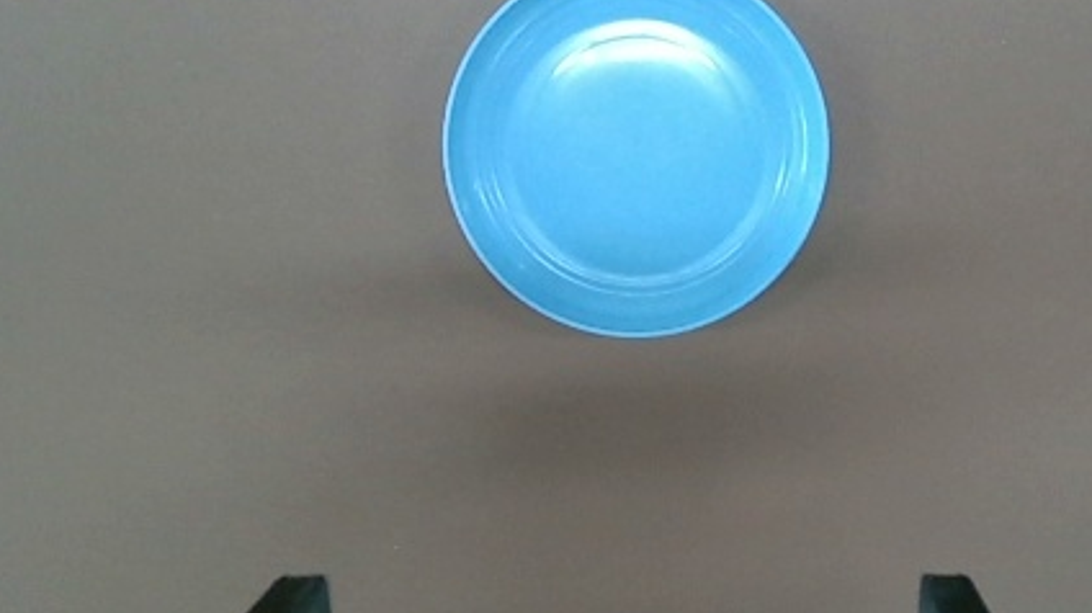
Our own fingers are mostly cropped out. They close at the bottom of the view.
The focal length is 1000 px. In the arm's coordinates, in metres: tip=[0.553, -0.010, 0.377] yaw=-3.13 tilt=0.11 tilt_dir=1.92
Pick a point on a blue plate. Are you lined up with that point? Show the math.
Blue plate: pixel (640, 148)
Spot straight below the gripper: (645, 202)
Gap right in the image ≈ -0.002 m
Gap up in the image ≈ 0.029 m
Image right, in the arm's axes = (cos(yaw), sin(yaw)) = (cos(-3.13), sin(-3.13)) = (-1.000, -0.012)
Image up, in the arm's axes = (-sin(yaw), cos(yaw)) = (0.012, -1.000)
Move = gap right · image right + gap up · image up = -0.002 · (-1.000, -0.012) + 0.029 · (0.012, -1.000) = (0.002, -0.029) m
Target = tip + move = (0.553, -0.010) + (0.002, -0.029) = (0.555, -0.039) m
Length of the move = √(0.002² + (-0.029)²) = 0.029 m
Lined up (within 0.02 m)? 0.029 ≥ 0.02, so no
